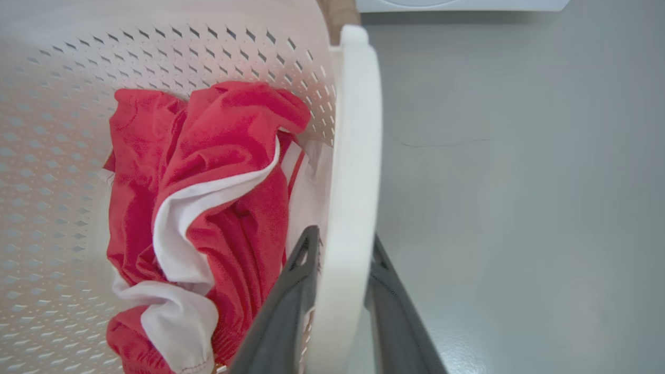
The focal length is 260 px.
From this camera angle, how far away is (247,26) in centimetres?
15.1

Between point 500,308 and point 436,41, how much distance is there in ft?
0.714

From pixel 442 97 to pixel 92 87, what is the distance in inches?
11.21

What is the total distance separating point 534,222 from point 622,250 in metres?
0.062

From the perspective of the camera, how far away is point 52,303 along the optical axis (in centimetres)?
19.1

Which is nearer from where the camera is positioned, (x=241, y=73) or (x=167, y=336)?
(x=167, y=336)

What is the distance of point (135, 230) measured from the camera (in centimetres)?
18.3

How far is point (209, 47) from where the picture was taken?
0.563 feet

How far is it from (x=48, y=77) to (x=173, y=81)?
0.093m

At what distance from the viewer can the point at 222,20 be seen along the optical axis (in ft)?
0.501

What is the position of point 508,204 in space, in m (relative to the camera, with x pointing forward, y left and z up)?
(0.189, -0.130, -0.013)

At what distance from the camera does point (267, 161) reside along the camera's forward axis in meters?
0.125

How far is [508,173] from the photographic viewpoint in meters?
0.194

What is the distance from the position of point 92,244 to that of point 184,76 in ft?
0.594

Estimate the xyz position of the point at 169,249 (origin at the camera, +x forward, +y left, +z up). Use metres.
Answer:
(0.122, 0.079, -0.030)

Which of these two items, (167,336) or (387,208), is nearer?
(167,336)

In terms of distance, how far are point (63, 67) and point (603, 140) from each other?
0.404 metres

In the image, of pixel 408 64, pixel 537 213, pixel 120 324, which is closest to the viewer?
pixel 120 324

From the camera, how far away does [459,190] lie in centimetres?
19.9

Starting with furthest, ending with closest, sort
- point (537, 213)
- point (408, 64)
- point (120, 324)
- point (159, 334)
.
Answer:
1. point (408, 64)
2. point (537, 213)
3. point (120, 324)
4. point (159, 334)

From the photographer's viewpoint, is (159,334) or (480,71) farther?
(480,71)

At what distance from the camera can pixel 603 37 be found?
0.656 feet

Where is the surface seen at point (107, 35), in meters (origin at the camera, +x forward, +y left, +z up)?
(0.172, 0.148, 0.100)
